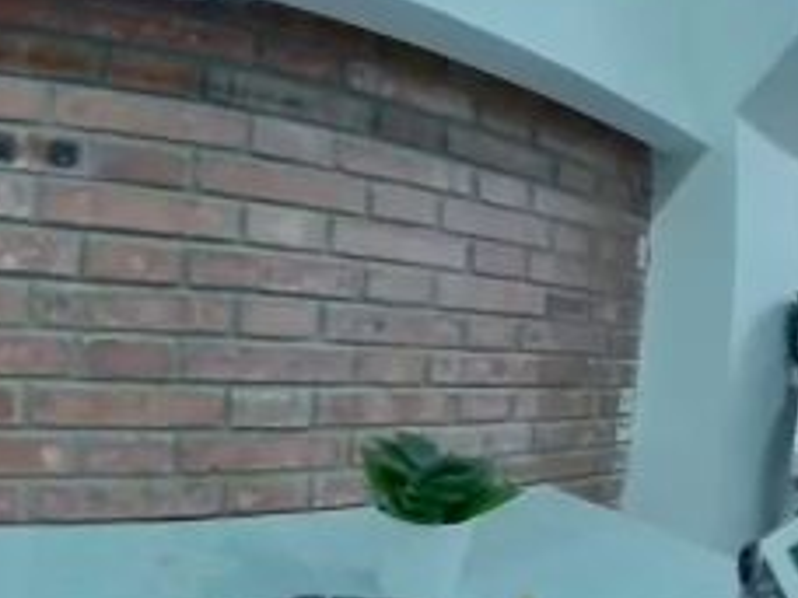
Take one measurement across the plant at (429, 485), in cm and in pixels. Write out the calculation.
Physical size ≈ 13.1 cm
Edges: (365, 459), (491, 511)
Apparent size = √((491 - 365)² + (511 - 459)²) = 136 px
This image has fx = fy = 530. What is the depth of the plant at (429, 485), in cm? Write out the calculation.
Distance = focal length × physical size / apparent size = 530 × 13.1 / 136 = 51.1 cm
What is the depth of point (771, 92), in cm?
77.9
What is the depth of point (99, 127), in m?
0.566
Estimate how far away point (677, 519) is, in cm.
91.1
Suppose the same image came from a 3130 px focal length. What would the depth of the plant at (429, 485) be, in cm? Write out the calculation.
Distance = focal length × physical size / apparent size = 3130 × 13.1 / 136 = 301.5 cm
